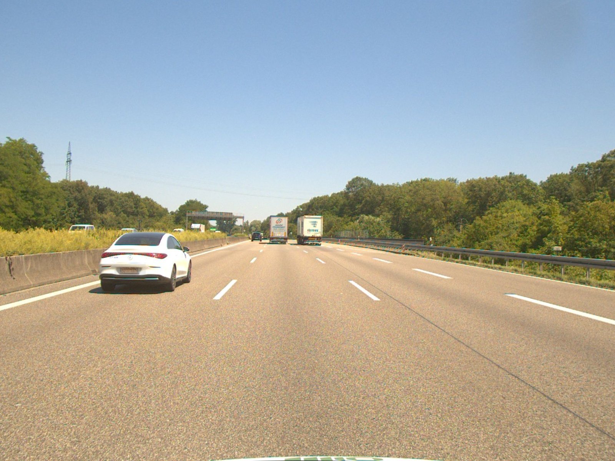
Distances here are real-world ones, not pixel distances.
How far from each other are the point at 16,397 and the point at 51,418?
80 cm

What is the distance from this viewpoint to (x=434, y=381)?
6.59 meters

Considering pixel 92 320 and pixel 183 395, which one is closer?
pixel 183 395

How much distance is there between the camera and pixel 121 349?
8106 mm

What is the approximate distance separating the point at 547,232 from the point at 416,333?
80.7 ft

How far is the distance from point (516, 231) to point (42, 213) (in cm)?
6189

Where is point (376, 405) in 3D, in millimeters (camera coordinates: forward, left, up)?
(5576, -616, -1499)

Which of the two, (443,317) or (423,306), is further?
(423,306)

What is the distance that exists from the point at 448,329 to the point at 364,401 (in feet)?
15.7

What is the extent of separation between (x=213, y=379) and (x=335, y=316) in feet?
17.5

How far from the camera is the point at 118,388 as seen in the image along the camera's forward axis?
6.09 meters

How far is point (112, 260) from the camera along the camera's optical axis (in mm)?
12964

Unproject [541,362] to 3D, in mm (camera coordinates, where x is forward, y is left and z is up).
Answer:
(7653, -2876, -1550)

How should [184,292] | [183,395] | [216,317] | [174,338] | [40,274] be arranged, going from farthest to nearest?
[40,274]
[184,292]
[216,317]
[174,338]
[183,395]

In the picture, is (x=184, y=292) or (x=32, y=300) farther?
(x=184, y=292)

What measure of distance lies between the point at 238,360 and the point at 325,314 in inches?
178

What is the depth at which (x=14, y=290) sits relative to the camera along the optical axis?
50.6ft

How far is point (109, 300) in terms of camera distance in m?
13.9

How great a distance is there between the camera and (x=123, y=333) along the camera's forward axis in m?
9.41

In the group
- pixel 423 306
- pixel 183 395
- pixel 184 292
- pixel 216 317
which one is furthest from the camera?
pixel 184 292

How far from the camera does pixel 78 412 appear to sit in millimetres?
5258

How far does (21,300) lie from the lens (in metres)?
13.5

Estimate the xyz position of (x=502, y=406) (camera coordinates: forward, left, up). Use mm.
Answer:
(5667, -1770, -1522)
